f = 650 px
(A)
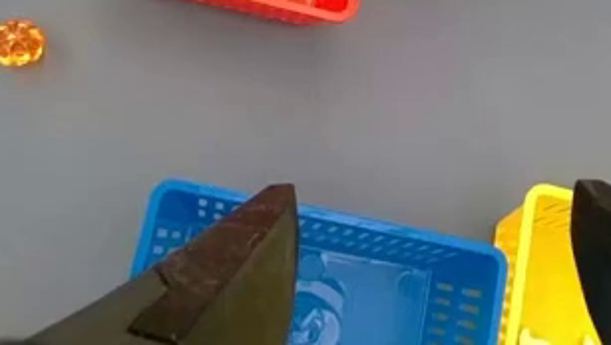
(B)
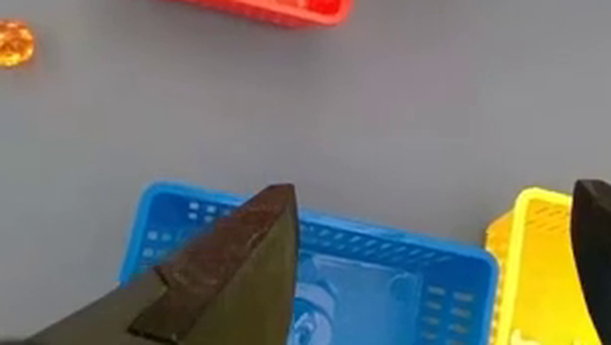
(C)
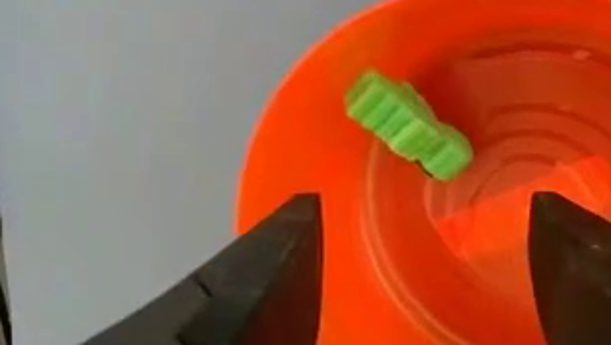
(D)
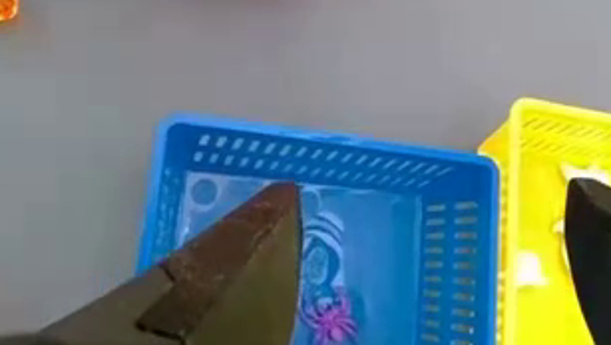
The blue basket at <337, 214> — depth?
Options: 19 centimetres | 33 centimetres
33 centimetres
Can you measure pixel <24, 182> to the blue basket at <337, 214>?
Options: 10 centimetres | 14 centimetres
14 centimetres
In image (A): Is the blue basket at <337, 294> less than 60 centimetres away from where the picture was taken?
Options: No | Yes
Yes
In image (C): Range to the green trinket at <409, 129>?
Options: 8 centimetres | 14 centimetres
14 centimetres
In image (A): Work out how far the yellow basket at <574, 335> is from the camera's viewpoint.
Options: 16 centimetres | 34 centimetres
34 centimetres
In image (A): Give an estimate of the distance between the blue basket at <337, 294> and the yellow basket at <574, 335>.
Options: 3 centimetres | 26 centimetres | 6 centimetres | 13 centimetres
13 centimetres
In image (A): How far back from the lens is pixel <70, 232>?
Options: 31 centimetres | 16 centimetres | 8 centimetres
31 centimetres
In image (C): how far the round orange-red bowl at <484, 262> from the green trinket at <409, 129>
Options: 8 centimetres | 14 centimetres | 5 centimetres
5 centimetres
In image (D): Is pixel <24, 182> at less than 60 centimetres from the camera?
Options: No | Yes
Yes
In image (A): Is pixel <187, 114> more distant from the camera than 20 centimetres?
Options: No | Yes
Yes
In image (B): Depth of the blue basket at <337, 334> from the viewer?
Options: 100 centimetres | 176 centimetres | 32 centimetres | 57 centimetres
32 centimetres
